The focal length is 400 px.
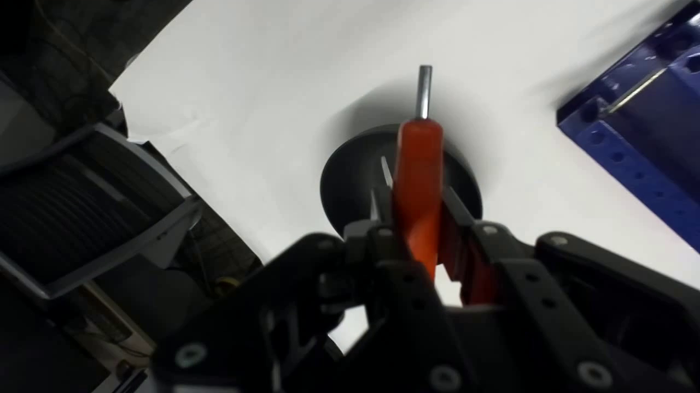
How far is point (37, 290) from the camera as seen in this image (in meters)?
0.947

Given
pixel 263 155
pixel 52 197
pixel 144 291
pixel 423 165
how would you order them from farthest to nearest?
pixel 144 291 → pixel 52 197 → pixel 263 155 → pixel 423 165

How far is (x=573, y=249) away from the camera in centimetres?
11.5

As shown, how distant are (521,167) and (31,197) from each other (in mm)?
1263

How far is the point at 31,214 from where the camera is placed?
107.5 cm

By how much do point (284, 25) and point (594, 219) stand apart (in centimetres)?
39.6

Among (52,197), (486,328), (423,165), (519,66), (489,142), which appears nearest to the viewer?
(486,328)

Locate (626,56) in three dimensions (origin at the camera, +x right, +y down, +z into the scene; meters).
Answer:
(0.224, -0.116, 0.329)

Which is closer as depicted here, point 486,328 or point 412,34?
point 486,328

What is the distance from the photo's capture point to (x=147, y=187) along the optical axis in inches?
53.26

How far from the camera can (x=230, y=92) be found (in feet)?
1.730

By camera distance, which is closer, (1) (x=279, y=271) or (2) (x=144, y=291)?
(1) (x=279, y=271)

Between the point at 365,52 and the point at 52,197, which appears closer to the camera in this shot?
the point at 365,52

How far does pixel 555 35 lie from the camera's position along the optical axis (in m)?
0.356

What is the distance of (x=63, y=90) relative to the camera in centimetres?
187.7

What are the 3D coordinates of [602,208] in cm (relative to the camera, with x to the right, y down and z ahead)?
(25.7, 1.0, 41.2)

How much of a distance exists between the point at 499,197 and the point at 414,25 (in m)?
0.207

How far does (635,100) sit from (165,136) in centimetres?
57.7

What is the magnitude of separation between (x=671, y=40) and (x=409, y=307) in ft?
1.143

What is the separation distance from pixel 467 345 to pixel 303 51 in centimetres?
43.2

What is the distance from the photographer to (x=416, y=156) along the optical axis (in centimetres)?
14.7

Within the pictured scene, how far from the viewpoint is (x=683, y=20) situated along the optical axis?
30.2 centimetres

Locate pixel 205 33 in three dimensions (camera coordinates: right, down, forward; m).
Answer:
(-0.182, -0.205, 0.498)
